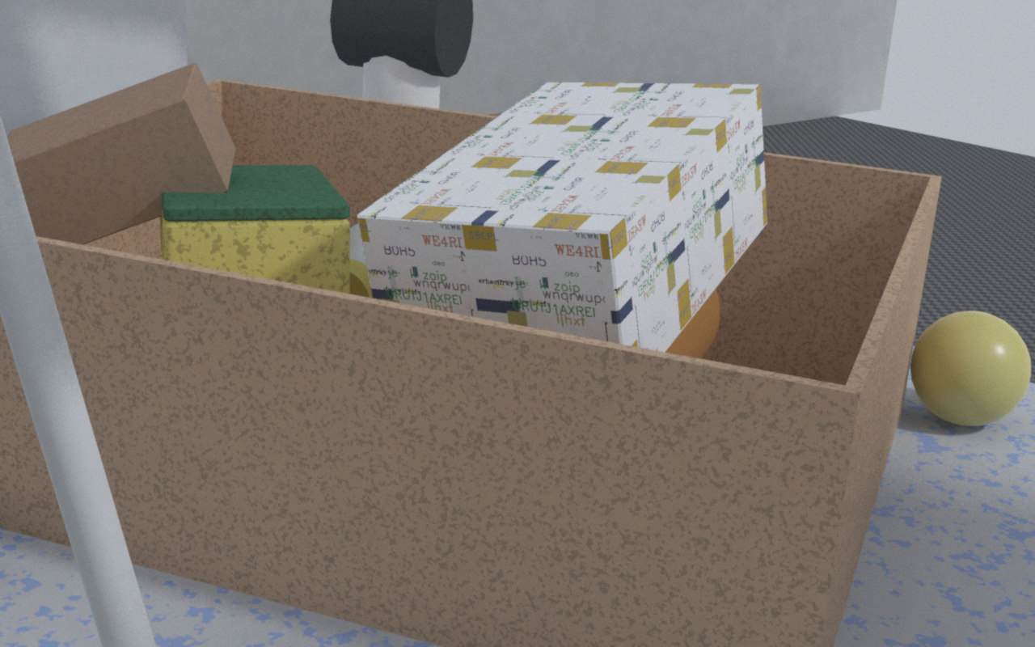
**Question:** If you stretched a string from the ball at pixel column 970, row 368 straight to the sponge at pixel column 264, row 227, how long would it be? (Unit: cm) Just the number.
**Answer:** 33.7

**Question:** What's the camera's distance to the box at pixel column 121, row 157? (Unit: cm) Just the number.
**Answer:** 55.7

**Question:** Which of the surface at column 413, row 231 or the surface at column 589, row 52 is the shorter distance from the camera?
**Answer:** surface at column 413, row 231

